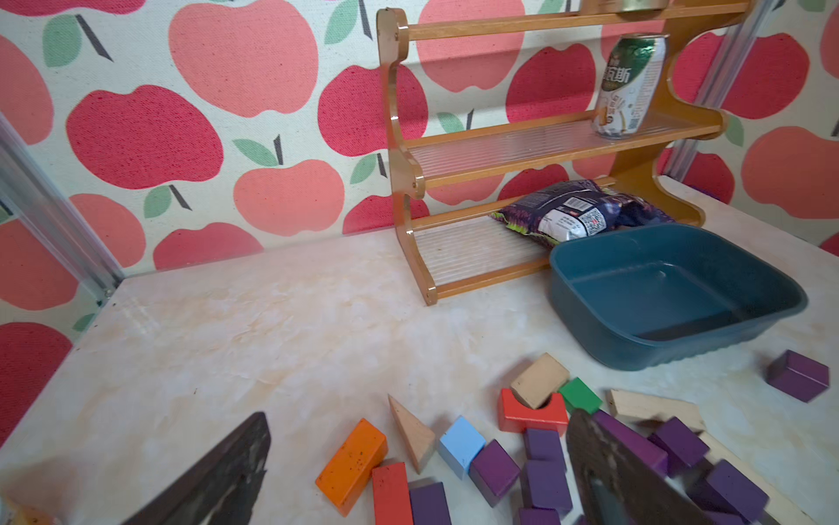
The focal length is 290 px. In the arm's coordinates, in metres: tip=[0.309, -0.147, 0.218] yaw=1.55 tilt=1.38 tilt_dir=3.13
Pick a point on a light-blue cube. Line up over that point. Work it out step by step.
Light-blue cube: pixel (462, 445)
Going straight down, the gripper lands: below the picture
Offset right in the picture ≈ 0.035 m
Offset up in the picture ≈ 0.063 m
Picture right, in the arm's axes = (cos(yaw), sin(yaw)) = (cos(1.55), sin(1.55)) = (0.021, 1.000)
Picture up, in the arm's axes = (-sin(yaw), cos(yaw)) = (-1.000, 0.021)
Move = offset right · picture right + offset up · picture up = 0.035 · (0.021, 1.000) + 0.063 · (-1.000, 0.021) = (-0.062, 0.036) m
Target = tip + move = (0.309, -0.147) + (-0.062, 0.036) = (0.247, -0.111) m
Distance to move = √((-0.062)² + 0.036²) = 0.072 m
Lined up before moving (within 0.02 m)? 0.072 ≥ 0.02, so no
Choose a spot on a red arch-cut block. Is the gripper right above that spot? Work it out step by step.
Red arch-cut block: pixel (510, 413)
Going straight down, the gripper lands: below the picture
Offset right in the picture ≈ 0.082 m
Offset up in the picture ≈ 0.089 m
Picture right, in the arm's axes = (cos(yaw), sin(yaw)) = (cos(1.55), sin(1.55)) = (0.021, 1.000)
Picture up, in the arm's axes = (-sin(yaw), cos(yaw)) = (-1.000, 0.021)
Move = offset right · picture right + offset up · picture up = 0.082 · (0.021, 1.000) + 0.089 · (-1.000, 0.021) = (-0.087, 0.084) m
Target = tip + move = (0.309, -0.147) + (-0.087, 0.084) = (0.222, -0.063) m
Distance to move = √((-0.087)² + 0.084²) = 0.121 m
Lined up (within 0.02 m)? 0.121 ≥ 0.02, so no
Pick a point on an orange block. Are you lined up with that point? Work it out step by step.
Orange block: pixel (351, 466)
Going straight down, the gripper lands: below the picture
Offset right in the picture ≈ -0.059 m
Offset up in the picture ≈ 0.050 m
Picture right, in the arm's axes = (cos(yaw), sin(yaw)) = (cos(1.55), sin(1.55)) = (0.021, 1.000)
Picture up, in the arm's axes = (-sin(yaw), cos(yaw)) = (-1.000, 0.021)
Move = offset right · picture right + offset up · picture up = -0.059 · (0.021, 1.000) + 0.050 · (-1.000, 0.021) = (-0.051, -0.058) m
Target = tip + move = (0.309, -0.147) + (-0.051, -0.058) = (0.258, -0.205) m
Distance to move = √((-0.051)² + (-0.058)²) = 0.077 m
Lined up (within 0.02 m)? 0.077 ≥ 0.02, so no
